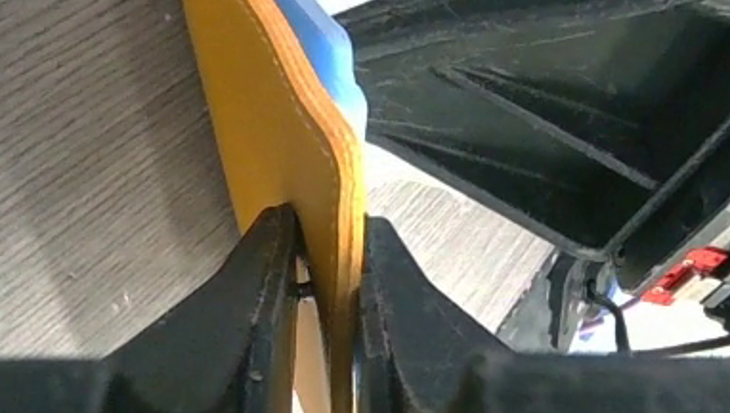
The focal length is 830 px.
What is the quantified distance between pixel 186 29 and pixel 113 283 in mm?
56

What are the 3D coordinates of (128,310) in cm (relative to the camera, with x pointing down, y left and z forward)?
(2.3, 5.3, 18.4)

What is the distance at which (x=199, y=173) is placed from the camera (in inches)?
7.39

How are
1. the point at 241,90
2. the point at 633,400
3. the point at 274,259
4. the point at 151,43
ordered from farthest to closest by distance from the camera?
the point at 151,43
the point at 241,90
the point at 274,259
the point at 633,400

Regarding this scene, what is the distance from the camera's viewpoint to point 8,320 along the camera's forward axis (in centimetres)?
15.6

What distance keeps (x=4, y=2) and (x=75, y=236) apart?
0.165ft

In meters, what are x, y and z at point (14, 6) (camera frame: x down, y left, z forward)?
(-0.033, 0.058, 0.132)

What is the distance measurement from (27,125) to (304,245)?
55mm

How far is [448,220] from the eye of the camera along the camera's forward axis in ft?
1.059

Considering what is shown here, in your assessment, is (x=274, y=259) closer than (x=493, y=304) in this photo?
Yes

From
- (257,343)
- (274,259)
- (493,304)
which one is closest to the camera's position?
(257,343)

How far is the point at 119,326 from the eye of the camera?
18.3 centimetres

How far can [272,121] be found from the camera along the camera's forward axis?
132mm

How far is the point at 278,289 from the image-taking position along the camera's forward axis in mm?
105

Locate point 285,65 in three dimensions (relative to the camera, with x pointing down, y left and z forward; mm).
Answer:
(-21, 12, 120)

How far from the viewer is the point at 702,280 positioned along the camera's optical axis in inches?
6.66

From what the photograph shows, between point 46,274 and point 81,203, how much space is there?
1.5cm

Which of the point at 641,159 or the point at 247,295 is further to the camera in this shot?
the point at 641,159

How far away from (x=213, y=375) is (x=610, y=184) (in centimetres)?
12.2

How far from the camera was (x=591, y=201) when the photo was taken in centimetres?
18.0

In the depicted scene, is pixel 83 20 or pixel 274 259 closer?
pixel 274 259

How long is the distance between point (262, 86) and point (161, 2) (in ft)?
0.142

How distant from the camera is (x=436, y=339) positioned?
0.285ft
